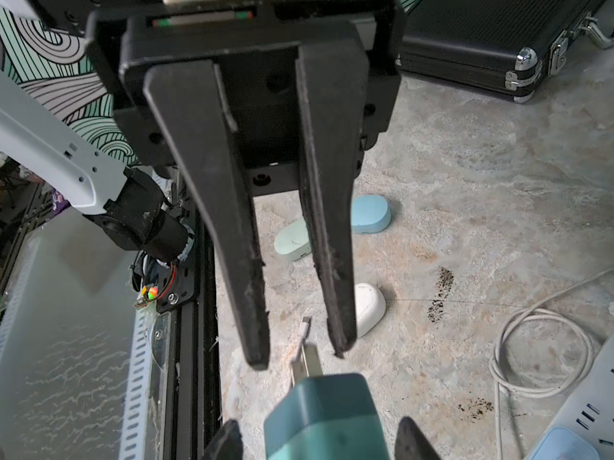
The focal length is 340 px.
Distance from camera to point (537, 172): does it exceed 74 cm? nope
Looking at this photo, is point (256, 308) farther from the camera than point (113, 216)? nope
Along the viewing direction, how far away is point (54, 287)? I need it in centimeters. I'd estimate 66.5 cm.
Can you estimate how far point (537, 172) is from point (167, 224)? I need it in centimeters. About 47.8 cm.
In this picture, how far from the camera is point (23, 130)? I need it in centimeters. 34.6 cm from the camera.
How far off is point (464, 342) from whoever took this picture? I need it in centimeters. About 31.7 cm from the camera.
